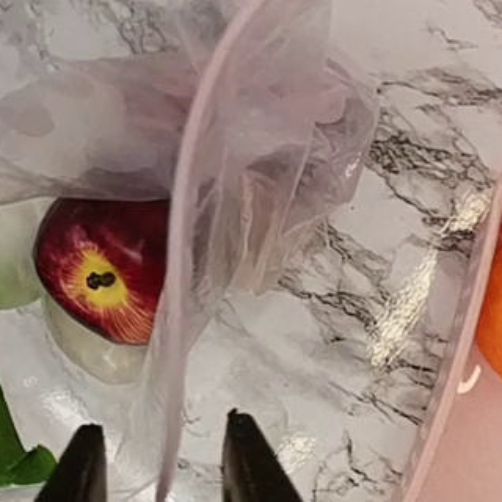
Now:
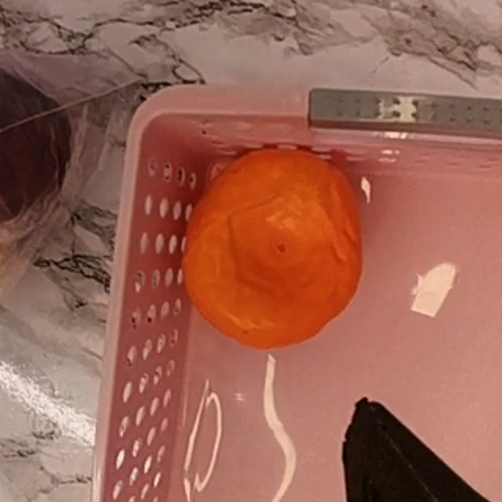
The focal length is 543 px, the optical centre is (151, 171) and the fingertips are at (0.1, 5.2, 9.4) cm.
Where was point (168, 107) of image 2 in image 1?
out of view
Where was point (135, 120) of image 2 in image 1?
[500, 180]
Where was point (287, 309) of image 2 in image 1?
out of view
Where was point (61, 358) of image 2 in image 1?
[304, 389]
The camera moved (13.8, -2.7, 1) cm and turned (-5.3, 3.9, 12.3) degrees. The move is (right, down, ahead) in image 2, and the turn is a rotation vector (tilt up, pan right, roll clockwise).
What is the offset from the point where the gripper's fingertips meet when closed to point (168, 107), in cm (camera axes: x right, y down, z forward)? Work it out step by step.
In image 1: out of view, so can't triangulate
Estimated depth ≈ 19.4 cm
Right of the camera = (x − centre x) × depth / focal length = (168 − 151) × 19.4 / 543 = 0.6 cm
Down from the camera = (y − centre y) × depth / focal length = (107 − 171) × 19.4 / 543 = -2.3 cm
Offset = (right, down, depth) − fingertips = (0.6, -2.3, 19.4) − (0.1, 5.2, 9.4) = (0.5, -7.5, 10.0) cm
If I closed now, would that point be between the fingertips? no
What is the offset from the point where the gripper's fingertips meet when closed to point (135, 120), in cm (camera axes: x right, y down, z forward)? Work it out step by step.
In image 1: (500, 180)
Lens distortion: too large to triangulate
Estimated depth ≈ 19.8 cm
Right of the camera = (x − centre x) × depth / focal length = (135 − 151) × 19.8 / 543 = -0.6 cm
Down from the camera = (y − centre y) × depth / focal length = (120 − 171) × 19.8 / 543 = -1.9 cm
Offset = (right, down, depth) − fingertips = (-0.6, -1.9, 19.8) − (0.1, 5.2, 9.4) = (-0.7, -7.1, 10.4) cm
If I closed now, would that point be between the fingertips? no
